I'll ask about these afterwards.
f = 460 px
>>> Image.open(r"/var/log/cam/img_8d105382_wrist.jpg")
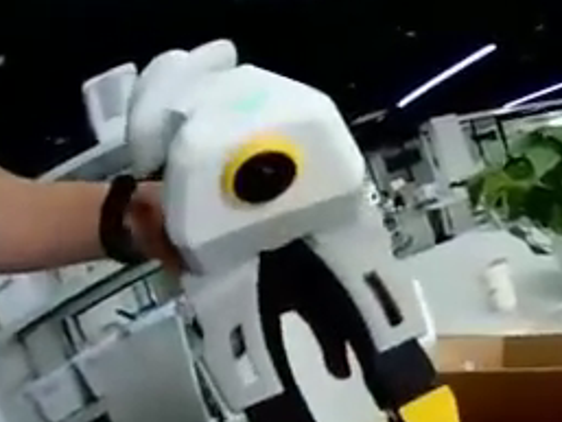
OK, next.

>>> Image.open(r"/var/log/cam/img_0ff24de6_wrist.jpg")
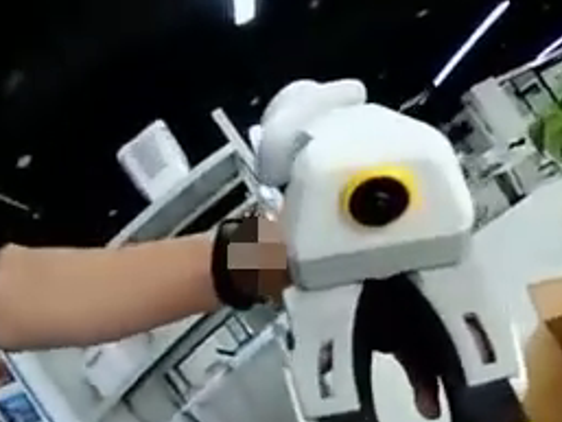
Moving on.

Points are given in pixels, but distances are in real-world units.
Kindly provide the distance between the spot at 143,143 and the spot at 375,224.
That's roughly 98.1 inches.
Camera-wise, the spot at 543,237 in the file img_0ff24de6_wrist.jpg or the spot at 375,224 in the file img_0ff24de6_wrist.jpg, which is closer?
It's the spot at 375,224 in the file img_0ff24de6_wrist.jpg.
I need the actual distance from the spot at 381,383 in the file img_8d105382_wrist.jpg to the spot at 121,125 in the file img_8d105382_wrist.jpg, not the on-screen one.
Around 96.6 inches, point to point.
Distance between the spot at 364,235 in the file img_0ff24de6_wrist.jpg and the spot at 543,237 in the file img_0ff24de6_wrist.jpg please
Somewhere around 38.3 inches.
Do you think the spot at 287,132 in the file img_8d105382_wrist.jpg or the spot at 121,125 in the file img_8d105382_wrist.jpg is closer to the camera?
The nearer one is the spot at 287,132 in the file img_8d105382_wrist.jpg.
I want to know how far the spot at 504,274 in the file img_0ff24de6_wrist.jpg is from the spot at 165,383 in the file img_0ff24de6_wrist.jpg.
Straight line: 105.2 inches.
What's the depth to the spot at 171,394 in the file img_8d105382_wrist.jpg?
51.6 inches from the camera.
